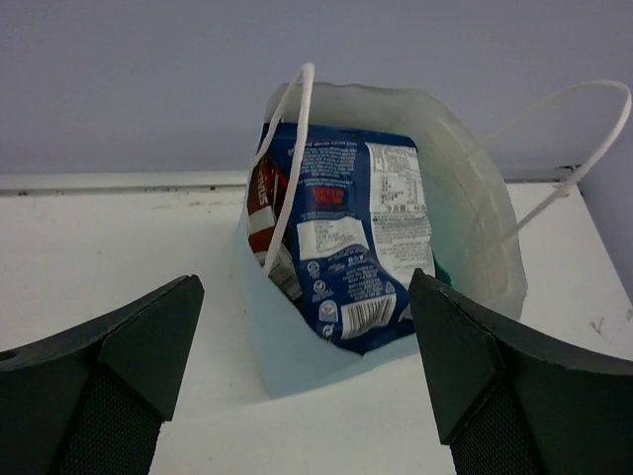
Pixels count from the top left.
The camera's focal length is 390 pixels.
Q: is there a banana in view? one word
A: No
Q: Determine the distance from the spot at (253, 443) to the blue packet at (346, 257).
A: Roughly 26.7 cm.
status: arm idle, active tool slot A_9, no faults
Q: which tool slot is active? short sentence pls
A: The active tool slot is A_9.
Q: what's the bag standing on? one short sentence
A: It's standing on a plain white surface.
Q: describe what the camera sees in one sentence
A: A pale bag with white handles holds a dark blue printed packet and other packaging, with two dark gripper fingers in the foreground.
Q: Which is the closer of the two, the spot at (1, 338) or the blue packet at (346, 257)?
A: Pretty sure it's the blue packet at (346, 257).
